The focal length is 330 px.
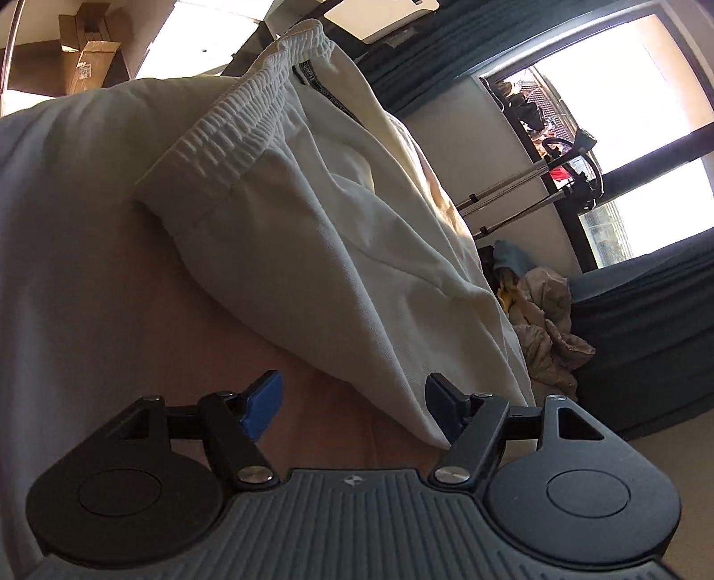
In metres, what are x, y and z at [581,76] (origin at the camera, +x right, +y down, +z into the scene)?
(1.242, -1.205, 1.188)

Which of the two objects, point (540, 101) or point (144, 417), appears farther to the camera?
point (540, 101)

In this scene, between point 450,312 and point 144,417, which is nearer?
point 144,417

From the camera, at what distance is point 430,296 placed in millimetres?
300

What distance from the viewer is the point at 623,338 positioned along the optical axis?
1.358 m

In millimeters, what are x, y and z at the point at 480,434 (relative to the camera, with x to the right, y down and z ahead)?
(32, 34, 74)

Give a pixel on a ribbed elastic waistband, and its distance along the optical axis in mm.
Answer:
(250, 120), 164 mm

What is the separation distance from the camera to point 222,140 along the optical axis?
0.152m

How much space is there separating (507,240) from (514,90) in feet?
2.891

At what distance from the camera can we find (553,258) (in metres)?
1.500

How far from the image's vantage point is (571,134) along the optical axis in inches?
54.23

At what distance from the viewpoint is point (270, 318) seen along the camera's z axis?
189 millimetres

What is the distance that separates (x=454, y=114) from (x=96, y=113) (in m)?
1.695

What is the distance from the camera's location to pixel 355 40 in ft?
3.302

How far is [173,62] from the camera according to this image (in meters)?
0.747

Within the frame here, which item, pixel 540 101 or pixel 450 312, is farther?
pixel 540 101

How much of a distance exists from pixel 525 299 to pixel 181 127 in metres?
1.349

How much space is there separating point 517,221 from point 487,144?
1.381 feet
